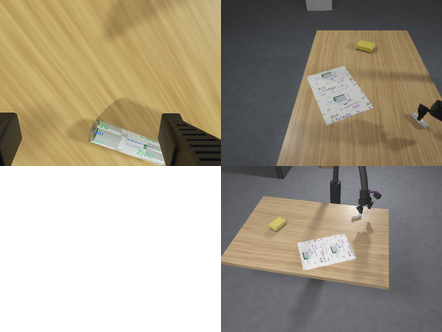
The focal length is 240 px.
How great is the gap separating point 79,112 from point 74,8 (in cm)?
7.9

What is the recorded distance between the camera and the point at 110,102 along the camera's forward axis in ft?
0.63

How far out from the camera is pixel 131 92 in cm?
19.4

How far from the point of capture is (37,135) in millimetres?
189

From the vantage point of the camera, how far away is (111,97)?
7.57 inches

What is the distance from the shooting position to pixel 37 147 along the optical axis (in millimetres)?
191

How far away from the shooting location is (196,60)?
197 millimetres

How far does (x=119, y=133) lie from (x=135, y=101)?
0.099 feet

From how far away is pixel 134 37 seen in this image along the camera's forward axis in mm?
184

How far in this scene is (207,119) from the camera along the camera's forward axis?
0.21 m

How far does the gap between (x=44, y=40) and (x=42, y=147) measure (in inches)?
3.41

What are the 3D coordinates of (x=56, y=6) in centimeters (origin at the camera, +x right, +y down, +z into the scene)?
(-3.8, -5.4, 16.9)

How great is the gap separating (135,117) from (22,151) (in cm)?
9.7

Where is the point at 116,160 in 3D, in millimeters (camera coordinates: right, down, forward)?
(6, 67, 207)

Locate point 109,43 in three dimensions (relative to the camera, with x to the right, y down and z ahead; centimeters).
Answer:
(-0.1, -3.0, 18.2)

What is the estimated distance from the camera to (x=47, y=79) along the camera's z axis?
0.18 metres
